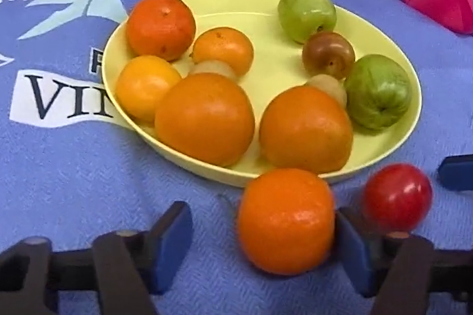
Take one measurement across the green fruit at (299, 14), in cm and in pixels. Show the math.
Actual span ≈ 3.7 cm
Endpoints: (280, 23), (330, 0)
Span in the image = √((330 − 280)² + (23 − 0)²) = 55 px
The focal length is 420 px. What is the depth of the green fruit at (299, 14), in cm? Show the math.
Depth = focal length × actual span / span in the image = 420 × 3.7 / 55 = 28.3 cm
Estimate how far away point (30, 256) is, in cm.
8.1
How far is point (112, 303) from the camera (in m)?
0.069
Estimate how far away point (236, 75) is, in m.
0.226
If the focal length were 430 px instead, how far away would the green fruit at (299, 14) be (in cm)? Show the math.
Depth = focal length × actual span / span in the image = 430 × 3.7 / 55 = 28.9 cm
